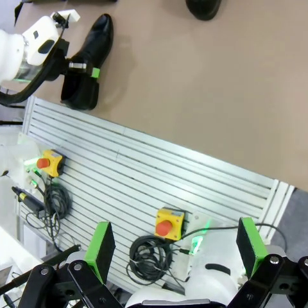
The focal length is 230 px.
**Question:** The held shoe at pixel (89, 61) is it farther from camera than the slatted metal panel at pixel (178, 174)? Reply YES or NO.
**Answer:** NO

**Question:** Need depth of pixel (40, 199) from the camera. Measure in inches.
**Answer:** 36in

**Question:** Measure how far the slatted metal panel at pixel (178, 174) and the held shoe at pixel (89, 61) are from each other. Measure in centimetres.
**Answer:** 39cm

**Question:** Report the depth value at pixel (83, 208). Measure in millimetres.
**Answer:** 833mm

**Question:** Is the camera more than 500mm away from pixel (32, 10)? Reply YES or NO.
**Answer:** YES

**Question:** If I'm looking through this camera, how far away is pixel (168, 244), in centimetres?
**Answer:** 69cm

